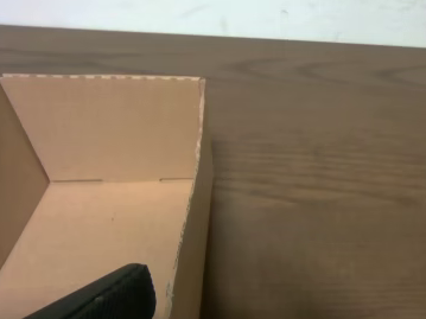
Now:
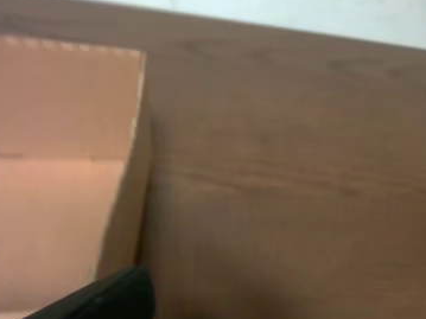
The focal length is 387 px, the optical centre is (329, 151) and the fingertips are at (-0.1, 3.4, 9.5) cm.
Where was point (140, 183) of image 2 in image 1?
[206, 202]
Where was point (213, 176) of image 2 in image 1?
[270, 191]
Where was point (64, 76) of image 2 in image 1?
[134, 106]
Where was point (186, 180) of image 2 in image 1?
[246, 196]
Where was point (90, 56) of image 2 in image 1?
[156, 86]
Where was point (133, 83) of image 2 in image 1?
[195, 108]
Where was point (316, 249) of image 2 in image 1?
[374, 260]
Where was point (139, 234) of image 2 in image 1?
[206, 250]
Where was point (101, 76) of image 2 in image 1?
[166, 103]
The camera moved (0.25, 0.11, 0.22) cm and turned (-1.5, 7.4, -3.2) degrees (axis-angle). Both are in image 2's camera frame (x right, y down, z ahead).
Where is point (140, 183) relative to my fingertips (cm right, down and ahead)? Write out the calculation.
Match in image 1: (206, 202)
Lens distortion: small
Corrected for the turn = (206, 202) rotated by (1.5, -7.4, 3.2) degrees = (146, 185)
Disparity in x = 146 - 140 = 6 px, too small to triangulate
Depth by eye ≈ 25.8 cm
Right of the camera = (x - centre x) * depth / focal length = (140 - 329) * 25.8 / 387 = -12.6 cm
Down from the camera = (y - centre y) * depth / focal length = (183 - 151) * 25.8 / 387 = 2.1 cm
From the fingertips = (right, down, depth) - fingertips = (-12.6, 2.1, 25.8) - (-0.1, 3.4, 9.5) = (-12.5, -1.3, 16.3) cm
Between the fingers? no
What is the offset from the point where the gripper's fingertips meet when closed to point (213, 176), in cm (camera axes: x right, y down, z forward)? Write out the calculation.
Match in image 1: (270, 191)
Lens distortion: small
Corrected for the turn = (270, 191) rotated by (1.5, -7.4, 3.2) degrees = (216, 177)
Disparity in x = 216 - 213 = 3 px, too small to triangulate
Depth by eye ≈ 32.8 cm
Right of the camera = (x - centre x) * depth / focal length = (213 - 329) * 32.8 / 387 = -9.8 cm
Down from the camera = (y - centre y) * depth / focal length = (176 - 151) * 32.8 / 387 = 2.1 cm
From the fingertips = (right, down, depth) - fingertips = (-9.8, 2.1, 32.8) - (-0.1, 3.4, 9.5) = (-9.7, -1.3, 23.3) cm
Between the fingers? no
